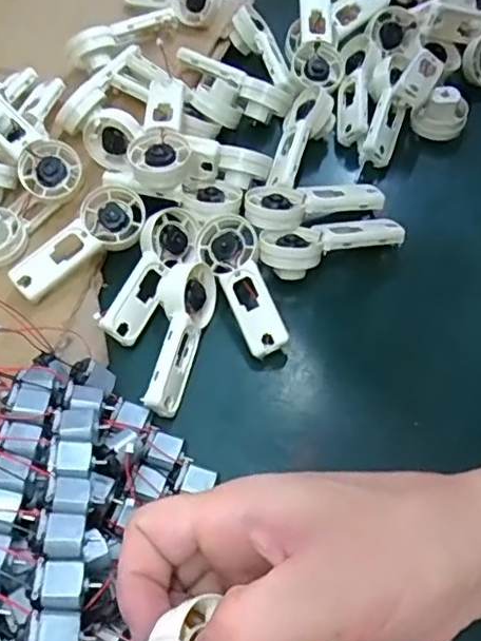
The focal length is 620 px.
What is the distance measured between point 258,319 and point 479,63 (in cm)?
28.4

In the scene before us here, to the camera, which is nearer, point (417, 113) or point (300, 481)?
point (300, 481)

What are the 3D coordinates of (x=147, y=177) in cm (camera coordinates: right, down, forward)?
(-5.8, -8.8, 38.4)

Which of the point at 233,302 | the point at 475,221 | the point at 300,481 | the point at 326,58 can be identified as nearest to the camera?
the point at 300,481

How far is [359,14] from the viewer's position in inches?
19.51

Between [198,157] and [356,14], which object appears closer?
[198,157]

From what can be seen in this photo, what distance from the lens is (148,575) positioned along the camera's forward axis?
0.662 feet

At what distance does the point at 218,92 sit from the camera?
1.477 ft

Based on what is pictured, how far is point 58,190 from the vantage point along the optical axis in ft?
1.323

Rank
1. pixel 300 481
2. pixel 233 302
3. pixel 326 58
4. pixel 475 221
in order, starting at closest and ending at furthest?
pixel 300 481 → pixel 233 302 → pixel 475 221 → pixel 326 58

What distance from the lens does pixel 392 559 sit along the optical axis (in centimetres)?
17.3

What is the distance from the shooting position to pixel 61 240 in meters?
0.380

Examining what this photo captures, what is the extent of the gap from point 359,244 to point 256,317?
8.4 cm

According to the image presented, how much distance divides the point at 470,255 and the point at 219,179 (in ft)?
0.568

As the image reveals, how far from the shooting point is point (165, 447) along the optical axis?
328mm

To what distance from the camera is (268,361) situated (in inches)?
14.57

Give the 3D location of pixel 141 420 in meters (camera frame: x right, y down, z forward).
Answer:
(-0.054, 0.055, 0.335)

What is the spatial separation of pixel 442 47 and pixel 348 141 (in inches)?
4.17

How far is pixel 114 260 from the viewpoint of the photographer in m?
0.401

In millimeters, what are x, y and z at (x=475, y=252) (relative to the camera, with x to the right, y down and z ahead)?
(153, -44, 410)

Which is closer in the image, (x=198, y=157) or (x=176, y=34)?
(x=198, y=157)

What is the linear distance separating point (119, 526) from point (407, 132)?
1.137 ft

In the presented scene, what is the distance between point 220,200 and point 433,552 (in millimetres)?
278
